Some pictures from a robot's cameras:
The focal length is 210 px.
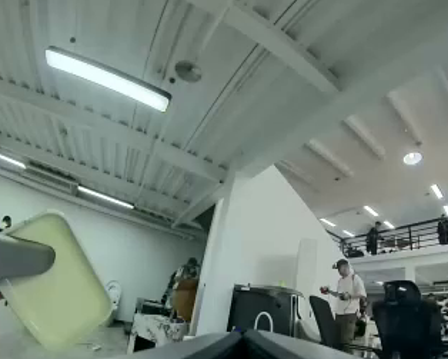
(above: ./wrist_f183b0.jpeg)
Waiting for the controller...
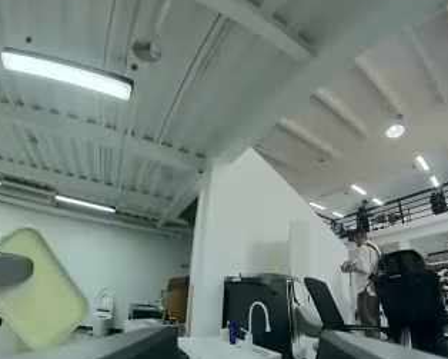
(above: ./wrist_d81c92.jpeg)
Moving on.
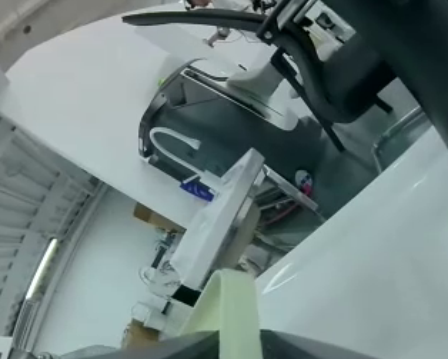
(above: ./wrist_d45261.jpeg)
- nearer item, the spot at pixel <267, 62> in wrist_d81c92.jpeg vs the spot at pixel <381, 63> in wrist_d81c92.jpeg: The spot at pixel <267, 62> in wrist_d81c92.jpeg.
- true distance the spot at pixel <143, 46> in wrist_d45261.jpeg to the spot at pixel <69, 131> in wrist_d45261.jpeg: 1.93 m.
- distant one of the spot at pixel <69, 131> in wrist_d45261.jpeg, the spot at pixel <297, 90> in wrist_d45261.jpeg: The spot at pixel <69, 131> in wrist_d45261.jpeg.
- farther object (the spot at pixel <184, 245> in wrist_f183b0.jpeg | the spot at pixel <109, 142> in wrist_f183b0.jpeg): The spot at pixel <184, 245> in wrist_f183b0.jpeg.
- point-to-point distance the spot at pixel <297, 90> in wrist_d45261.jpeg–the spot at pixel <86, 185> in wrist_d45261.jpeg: 4.00 m.
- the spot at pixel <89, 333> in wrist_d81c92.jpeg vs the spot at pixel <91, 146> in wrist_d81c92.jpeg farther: The spot at pixel <89, 333> in wrist_d81c92.jpeg.
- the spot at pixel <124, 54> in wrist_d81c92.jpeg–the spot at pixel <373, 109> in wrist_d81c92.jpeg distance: 6.59 m.
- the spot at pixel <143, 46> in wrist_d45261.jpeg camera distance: 2.71 m.
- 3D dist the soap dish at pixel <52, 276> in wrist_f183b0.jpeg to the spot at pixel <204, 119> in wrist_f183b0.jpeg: 2.29 m.
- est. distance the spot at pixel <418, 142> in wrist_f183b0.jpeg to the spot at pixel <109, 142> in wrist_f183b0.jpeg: 7.68 m.
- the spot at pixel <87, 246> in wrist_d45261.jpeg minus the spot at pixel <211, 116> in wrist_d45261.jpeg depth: 2.88 m.
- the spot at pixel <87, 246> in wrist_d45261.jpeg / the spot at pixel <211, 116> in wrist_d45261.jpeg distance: 4.40 m.
